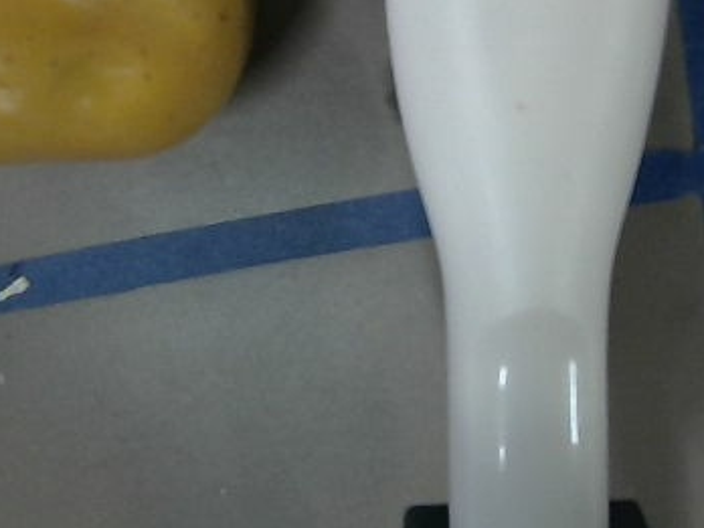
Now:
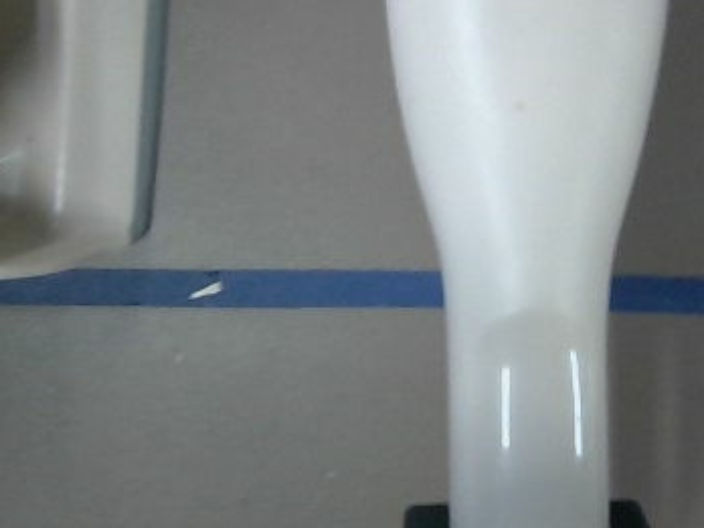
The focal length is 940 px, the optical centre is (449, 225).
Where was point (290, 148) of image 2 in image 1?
hidden
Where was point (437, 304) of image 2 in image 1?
[302, 254]
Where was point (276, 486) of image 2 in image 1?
[161, 517]
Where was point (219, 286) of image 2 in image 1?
[27, 281]
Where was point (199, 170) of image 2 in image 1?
out of view
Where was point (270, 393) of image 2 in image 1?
[124, 404]
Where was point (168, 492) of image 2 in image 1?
out of view
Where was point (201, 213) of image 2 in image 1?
out of view
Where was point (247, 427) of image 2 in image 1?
[108, 451]
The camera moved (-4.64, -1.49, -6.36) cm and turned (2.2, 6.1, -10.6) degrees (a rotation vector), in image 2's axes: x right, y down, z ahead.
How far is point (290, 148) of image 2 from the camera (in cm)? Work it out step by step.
Same point in image 1: hidden, so can't triangulate
Depth by eye: about 23.5 cm
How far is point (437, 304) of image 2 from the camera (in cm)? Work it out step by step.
Same point in image 1: (302, 254)
Lens distortion: small
With the camera's turn undone = (302, 254) rotated by (-2.2, -6.1, 10.6) degrees = (191, 253)
Shift in x = 191 - 437 = -246 px
Pixels from centre = 191 - 449 = -258 px
Depth = (focal length * move right - pixels from centre * move ahead) / shift = (940 * (-4.64) - (-258) * (-6.36)) / (-246) = (-4361.6 - 1640.88) / (-246) = -6002.48 / (-246) = 24.4 cm
